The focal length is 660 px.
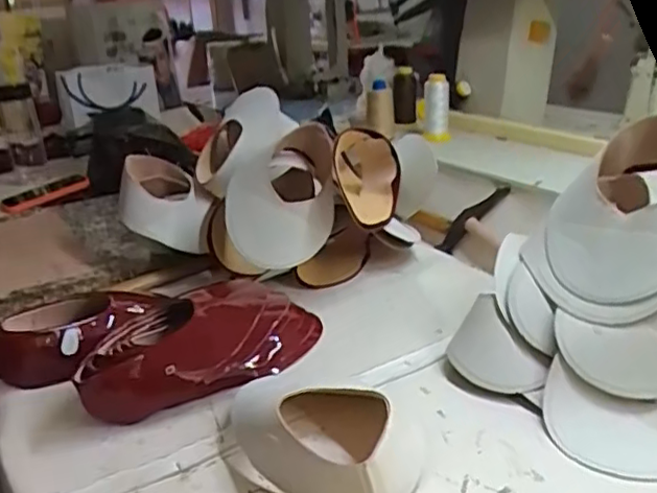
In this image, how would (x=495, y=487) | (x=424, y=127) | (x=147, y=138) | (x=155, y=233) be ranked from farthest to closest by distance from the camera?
(x=147, y=138) > (x=424, y=127) > (x=155, y=233) > (x=495, y=487)

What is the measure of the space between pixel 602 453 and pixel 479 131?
2.893 ft

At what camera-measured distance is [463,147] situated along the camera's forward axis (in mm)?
1308

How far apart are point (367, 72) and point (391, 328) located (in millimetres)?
895

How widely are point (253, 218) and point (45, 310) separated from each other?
0.894 feet

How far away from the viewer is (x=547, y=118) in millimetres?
1483

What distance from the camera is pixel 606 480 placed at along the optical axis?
0.53 meters

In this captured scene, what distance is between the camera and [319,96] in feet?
7.15

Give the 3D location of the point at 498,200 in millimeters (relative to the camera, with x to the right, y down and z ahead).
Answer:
(274, -75, 1059)

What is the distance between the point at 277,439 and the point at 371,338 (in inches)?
10.09

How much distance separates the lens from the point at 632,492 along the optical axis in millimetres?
516

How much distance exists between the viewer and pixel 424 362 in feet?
2.33

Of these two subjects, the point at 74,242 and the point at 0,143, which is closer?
the point at 74,242

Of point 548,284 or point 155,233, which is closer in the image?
point 548,284

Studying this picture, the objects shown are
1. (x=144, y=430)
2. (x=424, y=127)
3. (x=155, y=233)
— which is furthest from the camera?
(x=424, y=127)

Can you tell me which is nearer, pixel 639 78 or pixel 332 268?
pixel 332 268

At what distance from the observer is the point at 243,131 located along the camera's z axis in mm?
1015

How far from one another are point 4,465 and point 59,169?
1.17 m

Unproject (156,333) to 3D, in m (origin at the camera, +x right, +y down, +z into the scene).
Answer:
(-0.181, 0.091, 0.690)

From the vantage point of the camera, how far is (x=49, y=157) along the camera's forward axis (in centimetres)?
164.1

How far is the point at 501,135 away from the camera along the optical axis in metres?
1.32

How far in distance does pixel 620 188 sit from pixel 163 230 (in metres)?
0.64

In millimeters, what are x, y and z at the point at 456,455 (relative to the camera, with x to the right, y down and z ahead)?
(110, 180, 565)
